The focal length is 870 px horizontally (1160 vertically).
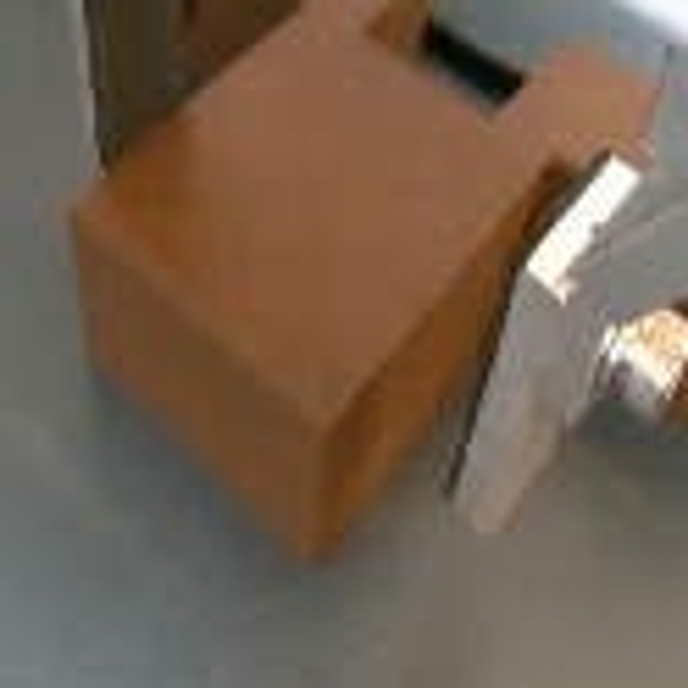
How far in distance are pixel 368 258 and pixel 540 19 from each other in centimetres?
10.2

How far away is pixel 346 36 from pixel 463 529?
82mm

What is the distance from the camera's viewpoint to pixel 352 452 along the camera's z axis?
0.478 feet

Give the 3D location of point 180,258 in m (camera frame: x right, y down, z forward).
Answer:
(-0.028, -0.011, 0.149)

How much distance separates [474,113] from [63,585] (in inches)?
4.11

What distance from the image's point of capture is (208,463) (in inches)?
6.37

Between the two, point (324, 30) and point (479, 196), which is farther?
point (324, 30)

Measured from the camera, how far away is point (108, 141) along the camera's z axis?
0.161m

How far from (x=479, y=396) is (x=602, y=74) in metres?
0.082

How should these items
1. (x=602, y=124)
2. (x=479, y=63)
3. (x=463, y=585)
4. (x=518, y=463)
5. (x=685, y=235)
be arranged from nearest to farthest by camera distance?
(x=685, y=235)
(x=518, y=463)
(x=463, y=585)
(x=602, y=124)
(x=479, y=63)

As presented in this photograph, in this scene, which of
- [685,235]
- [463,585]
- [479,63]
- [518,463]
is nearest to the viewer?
[685,235]

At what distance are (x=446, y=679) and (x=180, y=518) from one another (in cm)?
5.2

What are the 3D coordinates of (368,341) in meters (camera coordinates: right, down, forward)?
(0.004, 0.000, 0.144)

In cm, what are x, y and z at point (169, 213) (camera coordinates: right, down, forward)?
(-3.1, -1.7, 15.5)

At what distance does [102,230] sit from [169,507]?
4.0 centimetres

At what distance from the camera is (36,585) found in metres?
0.146

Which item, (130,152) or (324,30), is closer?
(130,152)

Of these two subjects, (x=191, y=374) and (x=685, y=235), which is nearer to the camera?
(x=685, y=235)

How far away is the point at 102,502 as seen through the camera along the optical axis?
0.515 ft

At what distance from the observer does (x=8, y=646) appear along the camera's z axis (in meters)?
0.139

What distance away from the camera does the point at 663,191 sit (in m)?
0.104

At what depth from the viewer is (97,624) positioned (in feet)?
0.471

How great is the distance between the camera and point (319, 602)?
0.496ft
